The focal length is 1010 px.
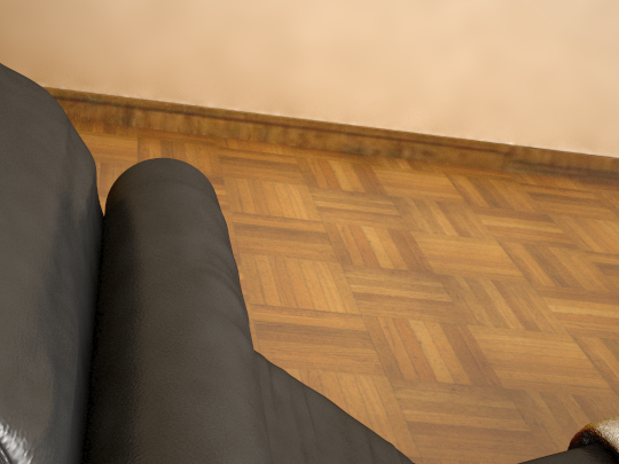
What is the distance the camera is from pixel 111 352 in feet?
2.61

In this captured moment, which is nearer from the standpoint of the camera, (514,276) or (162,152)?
(514,276)

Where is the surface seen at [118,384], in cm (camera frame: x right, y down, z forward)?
(-14, 11, 75)

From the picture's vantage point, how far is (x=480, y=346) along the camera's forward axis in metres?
2.40

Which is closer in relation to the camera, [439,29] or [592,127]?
[439,29]

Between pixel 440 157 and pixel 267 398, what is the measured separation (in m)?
2.49

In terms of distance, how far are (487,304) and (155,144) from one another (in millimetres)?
1194

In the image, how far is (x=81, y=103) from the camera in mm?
3275

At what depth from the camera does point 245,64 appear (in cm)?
332

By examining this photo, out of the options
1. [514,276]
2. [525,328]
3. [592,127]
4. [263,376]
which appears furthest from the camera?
[592,127]

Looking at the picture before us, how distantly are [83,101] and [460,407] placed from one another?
171 centimetres

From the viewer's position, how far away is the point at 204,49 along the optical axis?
129 inches

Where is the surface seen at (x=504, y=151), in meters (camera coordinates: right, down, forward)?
(0.68, -0.28, 3.60)

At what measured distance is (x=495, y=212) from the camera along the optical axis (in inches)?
127

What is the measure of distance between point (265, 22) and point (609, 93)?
1236 millimetres

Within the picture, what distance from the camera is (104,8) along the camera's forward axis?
124 inches

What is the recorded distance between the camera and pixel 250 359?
0.82 meters

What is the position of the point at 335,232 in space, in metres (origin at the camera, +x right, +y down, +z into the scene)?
(0.07, 0.00, 2.85)

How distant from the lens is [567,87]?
3.54 meters

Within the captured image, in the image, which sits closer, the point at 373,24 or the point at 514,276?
the point at 514,276

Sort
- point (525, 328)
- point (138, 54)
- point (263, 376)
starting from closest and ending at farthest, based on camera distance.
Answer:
1. point (263, 376)
2. point (525, 328)
3. point (138, 54)

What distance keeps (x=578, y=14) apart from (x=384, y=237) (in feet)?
3.82

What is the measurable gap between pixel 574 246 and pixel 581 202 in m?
0.43
